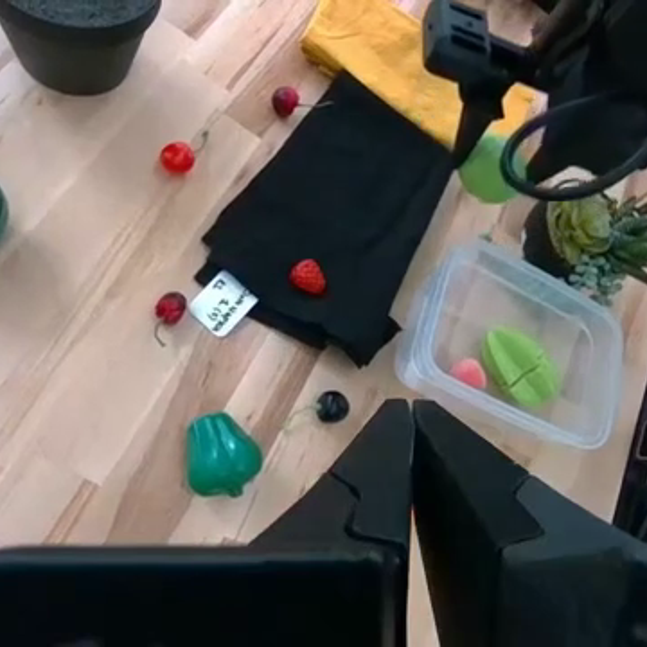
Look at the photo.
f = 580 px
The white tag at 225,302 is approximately 4.1 centimetres in width.
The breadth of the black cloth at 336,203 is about 14.7 centimetres.
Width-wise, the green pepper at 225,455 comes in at 4.8 centimetres.
